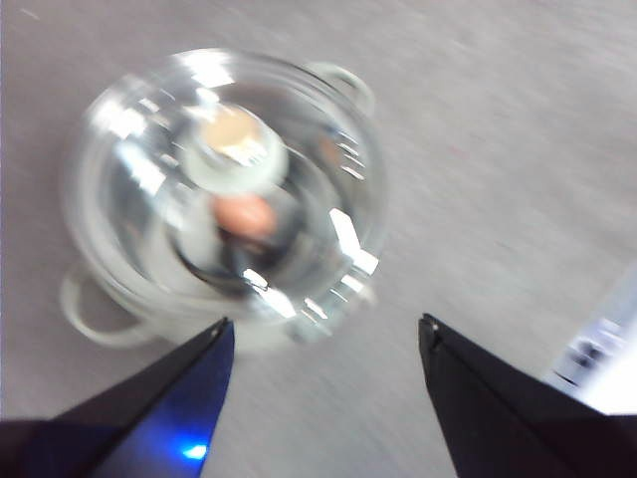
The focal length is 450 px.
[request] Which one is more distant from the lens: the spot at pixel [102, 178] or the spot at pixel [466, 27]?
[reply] spot at pixel [466, 27]
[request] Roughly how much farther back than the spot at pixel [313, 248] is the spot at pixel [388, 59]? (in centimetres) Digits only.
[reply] 14.6
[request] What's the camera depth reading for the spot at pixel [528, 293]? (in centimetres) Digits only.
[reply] 49.2
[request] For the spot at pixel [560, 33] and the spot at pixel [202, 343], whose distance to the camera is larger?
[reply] spot at pixel [560, 33]
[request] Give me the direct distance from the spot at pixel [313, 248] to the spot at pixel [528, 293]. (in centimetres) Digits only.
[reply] 24.2
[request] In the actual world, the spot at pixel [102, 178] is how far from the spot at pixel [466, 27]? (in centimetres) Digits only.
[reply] 52.0
